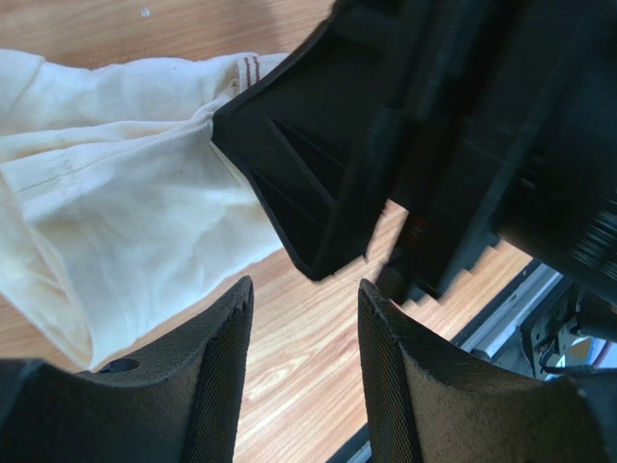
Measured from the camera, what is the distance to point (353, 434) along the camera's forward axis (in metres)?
0.262

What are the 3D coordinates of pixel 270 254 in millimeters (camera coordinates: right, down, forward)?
(-19, 12, 207)

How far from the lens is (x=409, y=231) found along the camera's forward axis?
111 mm

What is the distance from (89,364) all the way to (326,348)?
0.125m

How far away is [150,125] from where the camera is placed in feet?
0.523

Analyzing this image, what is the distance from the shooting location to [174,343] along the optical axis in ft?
0.288

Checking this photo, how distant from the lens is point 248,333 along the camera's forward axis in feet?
0.418

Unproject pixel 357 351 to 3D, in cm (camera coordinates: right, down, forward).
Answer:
(3.0, 7.3, 25.3)

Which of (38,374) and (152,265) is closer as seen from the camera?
(38,374)

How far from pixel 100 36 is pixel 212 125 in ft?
0.170

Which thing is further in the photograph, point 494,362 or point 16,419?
point 494,362

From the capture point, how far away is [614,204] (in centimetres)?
7.5

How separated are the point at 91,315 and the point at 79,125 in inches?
2.71

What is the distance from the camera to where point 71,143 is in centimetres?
14.7

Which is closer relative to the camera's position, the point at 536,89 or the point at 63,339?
the point at 536,89

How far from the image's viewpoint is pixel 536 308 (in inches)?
15.13

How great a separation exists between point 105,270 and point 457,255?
0.123 metres

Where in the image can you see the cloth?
(102, 193)
